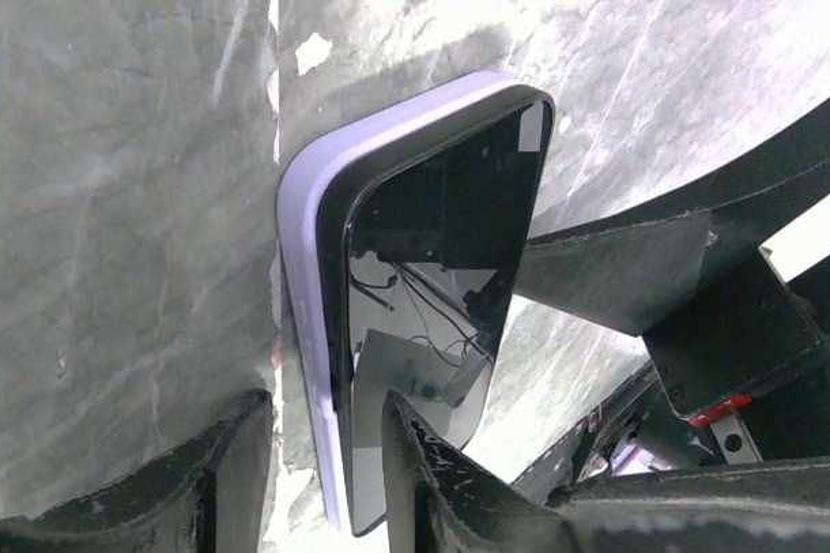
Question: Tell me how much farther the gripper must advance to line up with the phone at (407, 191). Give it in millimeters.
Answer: 18 millimeters

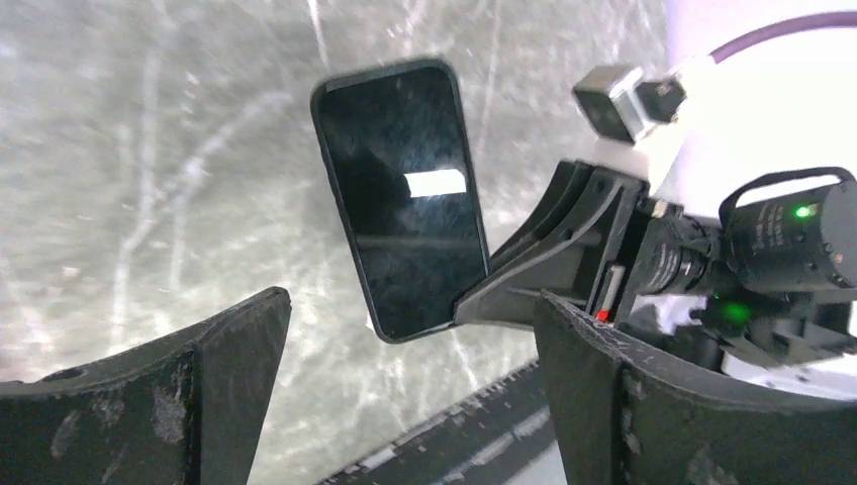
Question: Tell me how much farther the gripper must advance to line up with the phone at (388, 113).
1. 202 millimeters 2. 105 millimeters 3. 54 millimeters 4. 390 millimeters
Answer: 2

